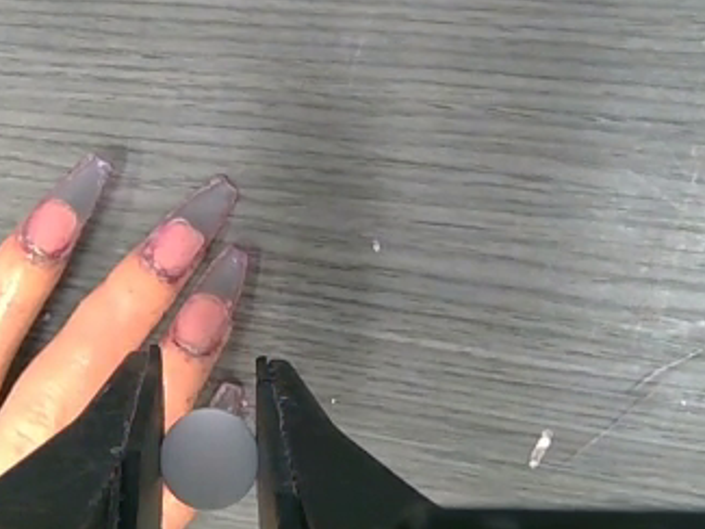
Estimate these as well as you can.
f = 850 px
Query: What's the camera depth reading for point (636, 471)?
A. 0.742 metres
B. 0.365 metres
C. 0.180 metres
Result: C
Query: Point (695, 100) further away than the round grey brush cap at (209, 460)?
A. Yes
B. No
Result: A
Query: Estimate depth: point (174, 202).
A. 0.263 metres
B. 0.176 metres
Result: B
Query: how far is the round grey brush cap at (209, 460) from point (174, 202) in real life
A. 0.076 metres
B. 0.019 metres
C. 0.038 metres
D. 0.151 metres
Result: A
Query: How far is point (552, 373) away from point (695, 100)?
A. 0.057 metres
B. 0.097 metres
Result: A
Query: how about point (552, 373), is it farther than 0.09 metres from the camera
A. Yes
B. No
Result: A
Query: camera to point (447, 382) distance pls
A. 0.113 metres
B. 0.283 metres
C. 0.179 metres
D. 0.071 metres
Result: C
